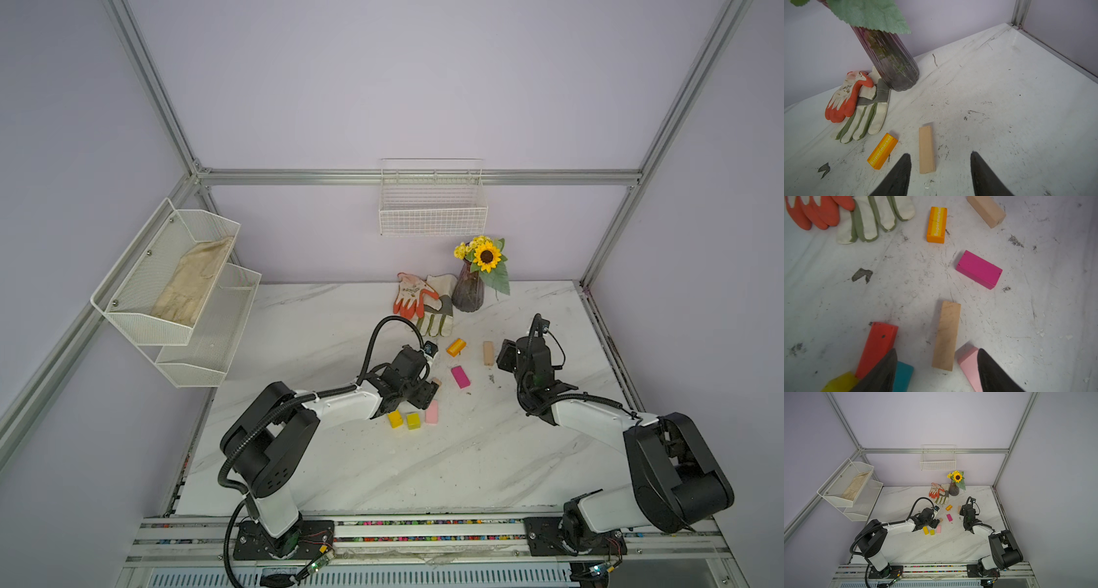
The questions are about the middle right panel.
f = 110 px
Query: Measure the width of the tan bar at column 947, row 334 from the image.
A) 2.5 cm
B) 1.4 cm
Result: A) 2.5 cm
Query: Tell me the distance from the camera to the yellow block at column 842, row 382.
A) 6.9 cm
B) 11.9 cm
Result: B) 11.9 cm
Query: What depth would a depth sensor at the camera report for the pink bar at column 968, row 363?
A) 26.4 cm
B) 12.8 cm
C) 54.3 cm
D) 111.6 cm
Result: B) 12.8 cm
